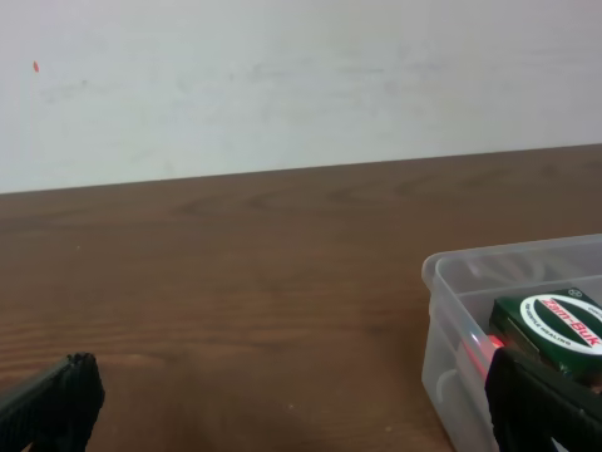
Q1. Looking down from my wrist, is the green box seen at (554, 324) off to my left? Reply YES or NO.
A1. NO

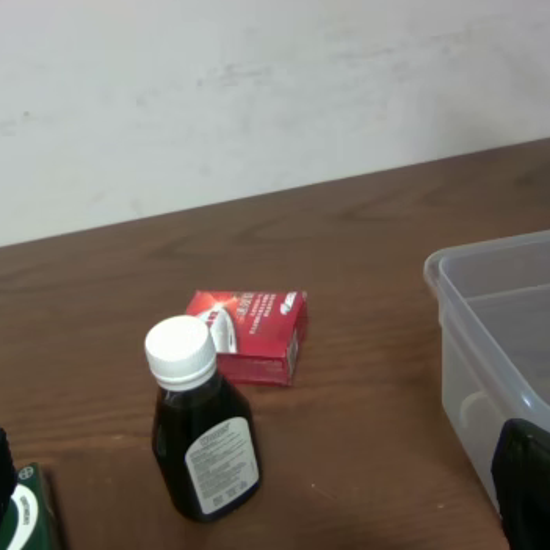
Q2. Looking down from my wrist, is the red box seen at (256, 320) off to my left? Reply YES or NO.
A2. NO

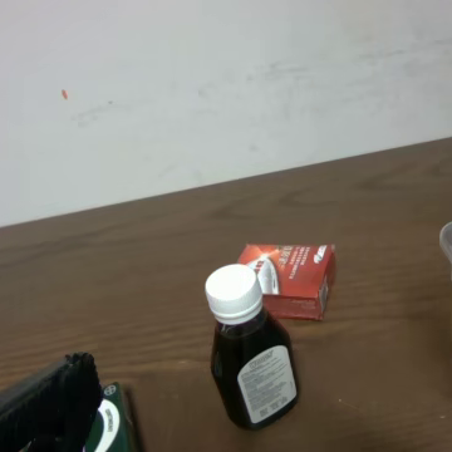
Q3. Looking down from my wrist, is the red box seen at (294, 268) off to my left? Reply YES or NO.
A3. NO

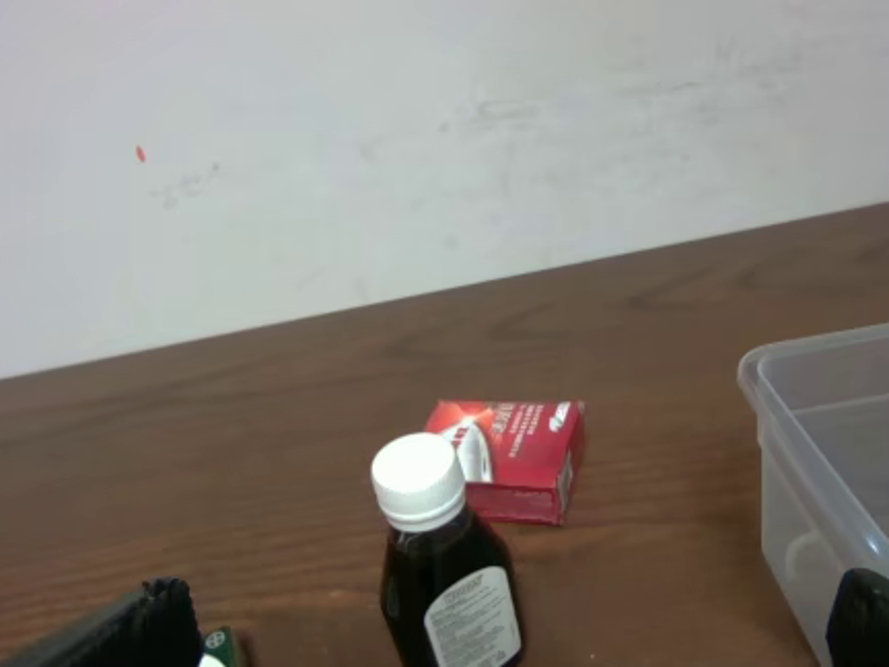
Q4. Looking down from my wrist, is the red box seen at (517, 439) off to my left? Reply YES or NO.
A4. NO

